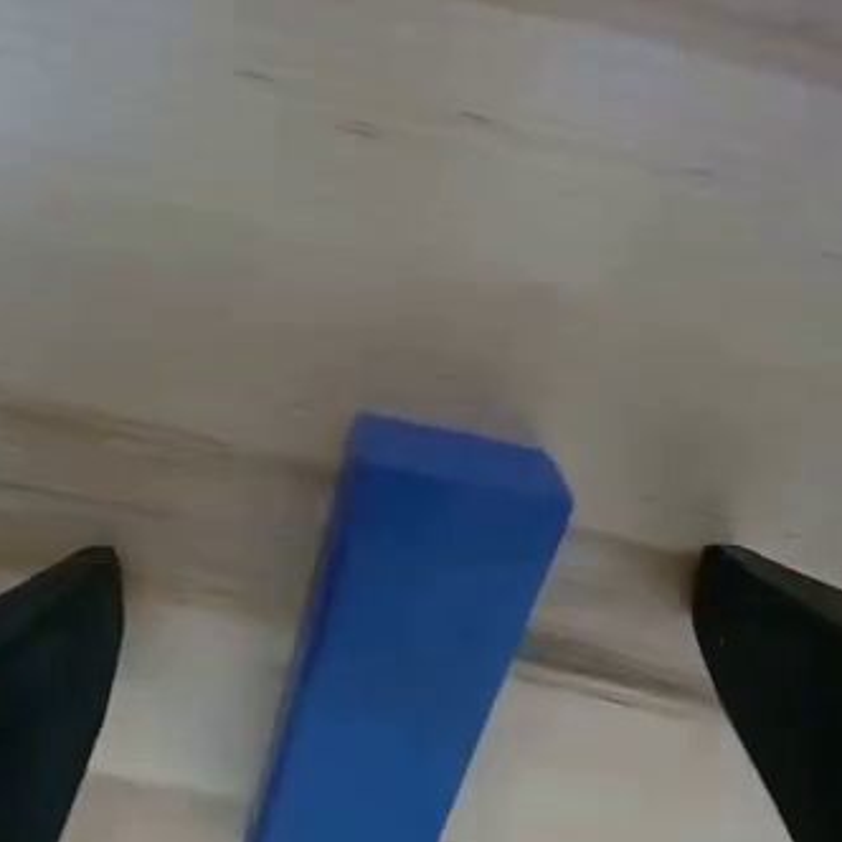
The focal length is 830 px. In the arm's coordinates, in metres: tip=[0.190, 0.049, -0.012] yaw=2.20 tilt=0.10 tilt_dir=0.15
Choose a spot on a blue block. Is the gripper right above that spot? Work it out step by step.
Blue block: at (414, 663)
Where the gripper would land: (430, 588)
Offset right in the picture ≈ -0.003 m
Offset up in the picture ≈ -0.002 m
Picture right, in the arm's axes = (cos(yaw), sin(yaw)) = (cos(2.20), sin(2.20)) = (-0.589, 0.808)
Picture up, in the arm's axes = (-sin(yaw), cos(yaw)) = (-0.808, -0.589)
Move = offset right * picture right + offset up * picture up = -0.003 * (-0.589, 0.808) + (-0.002) * (-0.808, -0.589) = (0.003, -0.001) m
Goal = tip + move = (0.190, 0.049) + (0.003, -0.001) = (0.193, 0.048) m
Distance to move = sqrt(0.003^2 + (-0.001)^2) = 0.003 m
Lined up (within 0.02 m)? 0.003 < 0.02, so yes
